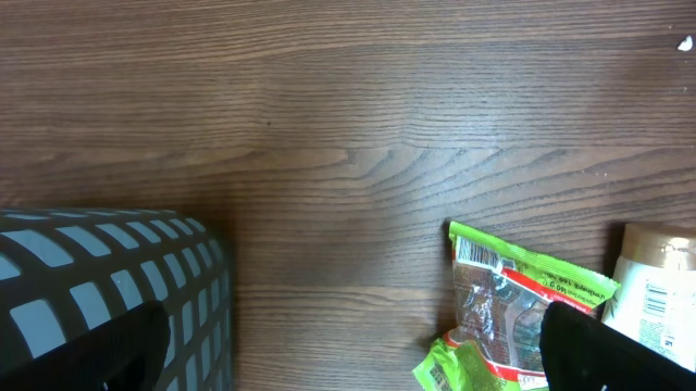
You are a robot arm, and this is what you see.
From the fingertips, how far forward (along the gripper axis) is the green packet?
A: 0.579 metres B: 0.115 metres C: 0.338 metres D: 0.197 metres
B
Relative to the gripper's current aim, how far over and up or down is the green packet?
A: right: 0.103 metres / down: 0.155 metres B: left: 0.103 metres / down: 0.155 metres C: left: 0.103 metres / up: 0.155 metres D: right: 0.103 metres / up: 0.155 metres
A
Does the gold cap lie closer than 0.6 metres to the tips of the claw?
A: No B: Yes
B
